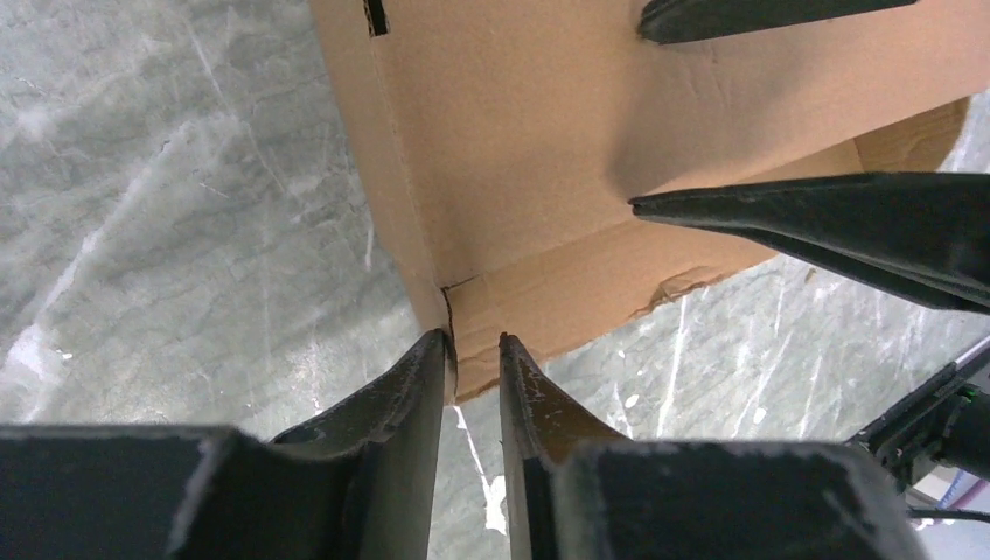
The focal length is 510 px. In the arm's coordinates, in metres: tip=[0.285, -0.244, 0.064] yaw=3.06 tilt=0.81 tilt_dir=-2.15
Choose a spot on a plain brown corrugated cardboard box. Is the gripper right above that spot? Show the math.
Plain brown corrugated cardboard box: pixel (527, 117)
Spot straight below the gripper: (425, 309)
Gap right in the picture ≈ 0.008 m
Gap up in the picture ≈ 0.063 m
Picture right, in the arm's axes = (cos(yaw), sin(yaw)) = (cos(3.06), sin(3.06)) = (-0.997, 0.082)
Picture up, in the arm's axes = (-sin(yaw), cos(yaw)) = (-0.082, -0.997)
Move = gap right × picture right + gap up × picture up = 0.008 × (-0.997, 0.082) + 0.063 × (-0.082, -0.997) = (-0.013, -0.062) m
New position = tip + move = (0.285, -0.244) + (-0.013, -0.062) = (0.272, -0.306) m
Length of the move = √((-0.013)² + (-0.062)²) = 0.063 m
Lined up (within 0.02 m)? 0.063 ≥ 0.02, so no
